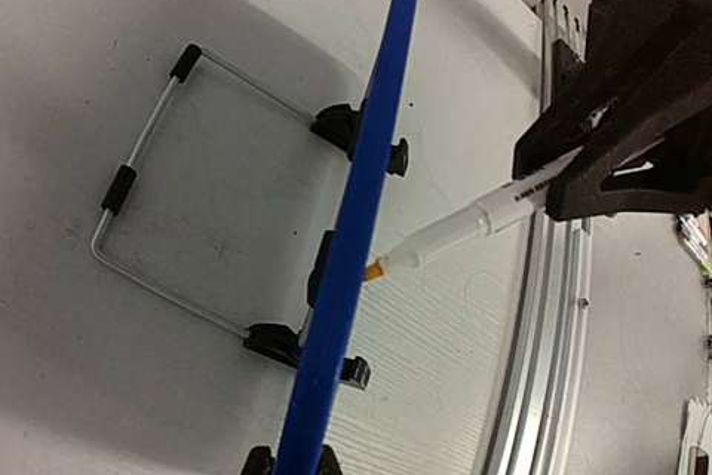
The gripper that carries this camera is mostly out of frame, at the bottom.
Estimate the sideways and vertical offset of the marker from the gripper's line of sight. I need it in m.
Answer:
right 0.054 m, then up 0.038 m
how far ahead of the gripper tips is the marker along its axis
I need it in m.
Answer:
0.045 m
